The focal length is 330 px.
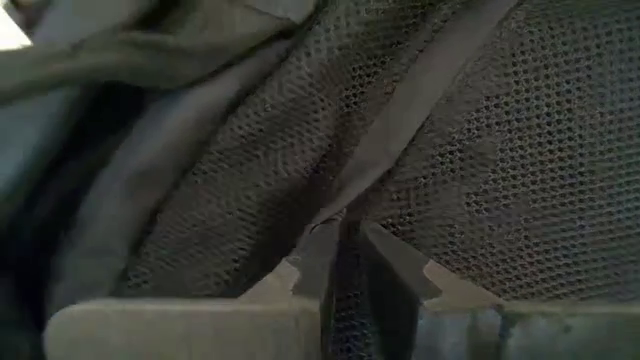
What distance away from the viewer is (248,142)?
10.8cm

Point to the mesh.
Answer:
(480, 150)

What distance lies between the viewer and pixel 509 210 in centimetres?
10.3

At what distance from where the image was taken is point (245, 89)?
0.351 ft

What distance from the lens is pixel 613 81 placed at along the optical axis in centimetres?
10.2

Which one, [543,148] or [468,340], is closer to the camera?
[468,340]

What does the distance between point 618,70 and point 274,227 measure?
0.399 ft

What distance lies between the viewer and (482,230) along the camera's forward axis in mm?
104

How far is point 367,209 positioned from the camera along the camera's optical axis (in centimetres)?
10.6

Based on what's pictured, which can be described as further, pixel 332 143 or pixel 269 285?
pixel 332 143

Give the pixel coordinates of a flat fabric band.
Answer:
[390,137]

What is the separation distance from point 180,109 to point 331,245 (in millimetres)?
67

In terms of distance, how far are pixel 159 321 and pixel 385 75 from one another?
98 millimetres

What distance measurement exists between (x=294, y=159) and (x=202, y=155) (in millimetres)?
32

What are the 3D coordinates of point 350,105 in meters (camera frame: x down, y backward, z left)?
(-0.025, -0.108, -0.011)

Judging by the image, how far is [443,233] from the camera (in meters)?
0.104

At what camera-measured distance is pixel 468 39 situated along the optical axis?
4.18 inches

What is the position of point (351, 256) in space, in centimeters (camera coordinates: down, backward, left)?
(2.4, -10.2, -1.0)
